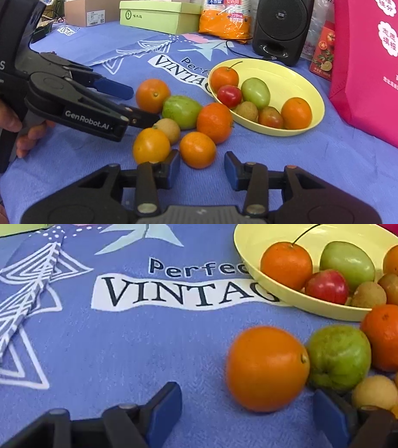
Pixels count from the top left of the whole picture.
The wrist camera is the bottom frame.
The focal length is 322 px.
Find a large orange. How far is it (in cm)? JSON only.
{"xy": [267, 369], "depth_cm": 14.3}
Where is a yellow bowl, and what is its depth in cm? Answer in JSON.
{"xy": [277, 224], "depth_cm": 33.3}
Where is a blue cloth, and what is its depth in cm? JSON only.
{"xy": [62, 341], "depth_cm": 17.8}
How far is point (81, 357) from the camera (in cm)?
17.1
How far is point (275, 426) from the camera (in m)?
0.149
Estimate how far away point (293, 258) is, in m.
0.231
